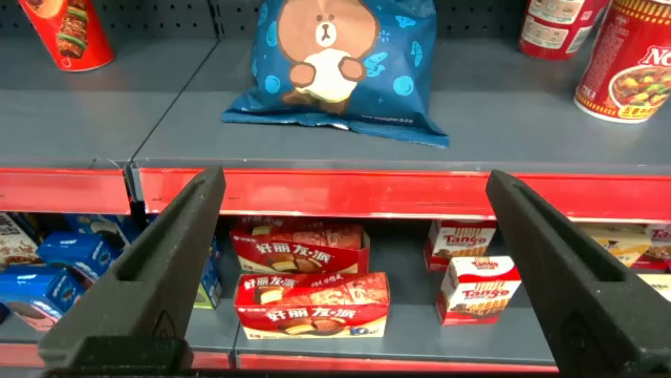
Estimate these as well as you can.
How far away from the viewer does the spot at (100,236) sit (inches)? 24.0 in
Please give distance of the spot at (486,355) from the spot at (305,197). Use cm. 49.0 cm
